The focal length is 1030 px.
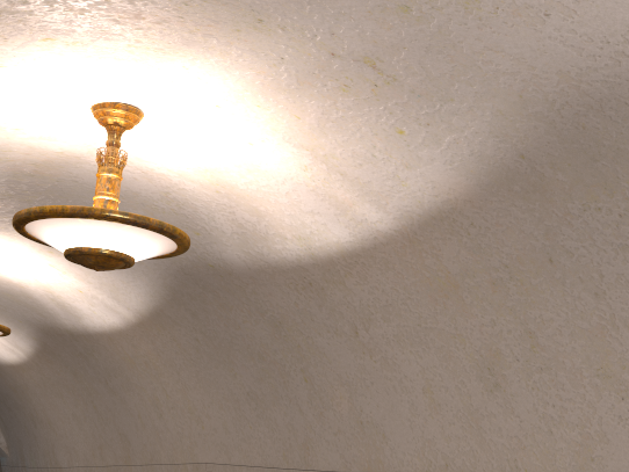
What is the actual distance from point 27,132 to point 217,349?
356 centimetres

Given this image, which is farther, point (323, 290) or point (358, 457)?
point (358, 457)

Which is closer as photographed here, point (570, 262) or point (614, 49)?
point (614, 49)

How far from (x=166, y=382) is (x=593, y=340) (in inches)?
248

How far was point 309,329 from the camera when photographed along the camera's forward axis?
25.9 ft

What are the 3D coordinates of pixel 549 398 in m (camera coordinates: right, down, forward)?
(1.36, 0.95, 5.99)

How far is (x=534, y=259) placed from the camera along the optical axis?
5.55m

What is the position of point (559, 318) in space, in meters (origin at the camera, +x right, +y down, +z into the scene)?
(1.34, 0.45, 5.66)

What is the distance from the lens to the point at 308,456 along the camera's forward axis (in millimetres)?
8735

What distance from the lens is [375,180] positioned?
5.93 m

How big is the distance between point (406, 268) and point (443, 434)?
1.30m

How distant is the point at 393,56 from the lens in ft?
15.8

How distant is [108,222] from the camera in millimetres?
5446

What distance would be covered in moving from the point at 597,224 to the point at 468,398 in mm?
1948

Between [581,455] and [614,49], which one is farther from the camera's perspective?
[581,455]

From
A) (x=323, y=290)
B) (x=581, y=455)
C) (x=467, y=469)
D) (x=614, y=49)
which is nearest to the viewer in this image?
(x=614, y=49)

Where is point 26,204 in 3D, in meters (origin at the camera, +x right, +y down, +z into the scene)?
(-2.32, -0.25, 8.23)

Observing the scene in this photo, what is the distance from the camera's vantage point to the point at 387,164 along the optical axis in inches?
226

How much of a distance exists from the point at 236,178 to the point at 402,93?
1.86m

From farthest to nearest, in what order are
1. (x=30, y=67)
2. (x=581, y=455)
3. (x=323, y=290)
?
(x=323, y=290) → (x=581, y=455) → (x=30, y=67)

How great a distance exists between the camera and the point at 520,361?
6082mm

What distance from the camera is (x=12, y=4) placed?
4.41 meters

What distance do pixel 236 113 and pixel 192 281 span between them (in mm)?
3142
